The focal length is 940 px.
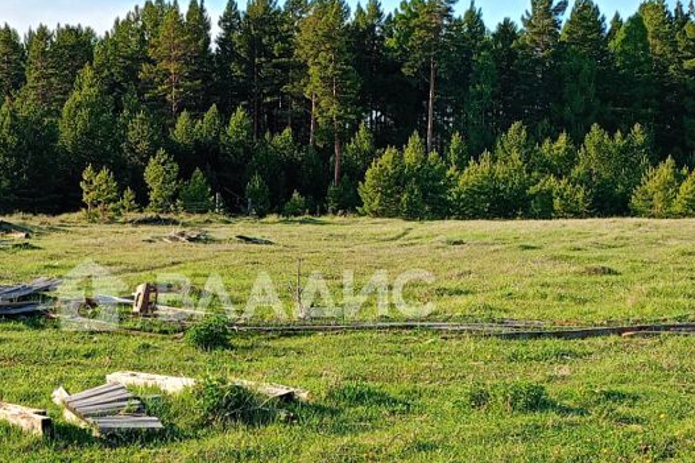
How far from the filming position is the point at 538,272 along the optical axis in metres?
21.9

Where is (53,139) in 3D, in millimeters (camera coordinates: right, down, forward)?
(-16412, -5206, 51335)

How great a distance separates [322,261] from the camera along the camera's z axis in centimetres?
2558

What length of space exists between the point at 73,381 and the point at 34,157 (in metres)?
41.1

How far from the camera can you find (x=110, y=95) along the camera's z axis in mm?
60851

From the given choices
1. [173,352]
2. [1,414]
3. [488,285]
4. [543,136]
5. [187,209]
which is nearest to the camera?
[1,414]

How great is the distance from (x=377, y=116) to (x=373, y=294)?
171 feet

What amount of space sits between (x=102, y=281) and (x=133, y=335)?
673 cm

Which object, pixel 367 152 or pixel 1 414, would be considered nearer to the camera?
pixel 1 414

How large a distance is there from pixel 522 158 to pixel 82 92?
985 inches

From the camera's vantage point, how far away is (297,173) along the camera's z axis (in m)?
54.8

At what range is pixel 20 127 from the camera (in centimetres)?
4854

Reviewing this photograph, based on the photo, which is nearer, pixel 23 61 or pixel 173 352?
pixel 173 352

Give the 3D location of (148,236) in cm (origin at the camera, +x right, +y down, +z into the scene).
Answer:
(-729, 17, 3384)

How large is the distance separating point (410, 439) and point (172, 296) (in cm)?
1006

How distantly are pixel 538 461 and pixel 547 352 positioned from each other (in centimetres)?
504

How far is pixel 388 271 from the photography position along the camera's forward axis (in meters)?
22.9

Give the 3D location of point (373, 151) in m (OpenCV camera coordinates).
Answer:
(1.47, -4.66, 55.62)

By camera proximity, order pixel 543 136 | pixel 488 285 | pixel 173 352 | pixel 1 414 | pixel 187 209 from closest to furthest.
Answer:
pixel 1 414 → pixel 173 352 → pixel 488 285 → pixel 187 209 → pixel 543 136

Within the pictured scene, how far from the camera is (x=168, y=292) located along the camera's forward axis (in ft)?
62.2

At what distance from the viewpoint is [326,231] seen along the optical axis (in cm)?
3783

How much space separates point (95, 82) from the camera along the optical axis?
58.7 meters
